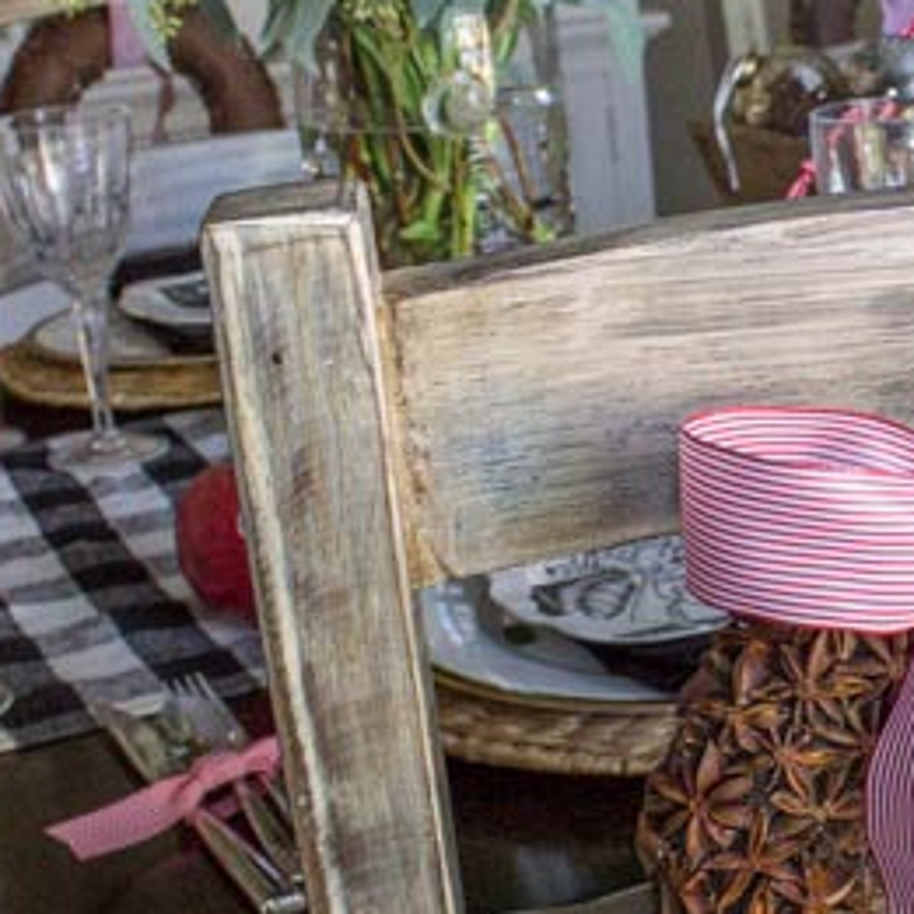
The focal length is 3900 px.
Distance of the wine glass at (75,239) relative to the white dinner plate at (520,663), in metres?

about 0.516 m

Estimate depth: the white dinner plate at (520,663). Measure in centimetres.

about 179.4 cm

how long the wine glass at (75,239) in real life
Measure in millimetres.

about 200 mm

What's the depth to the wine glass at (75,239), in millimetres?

about 2163 mm

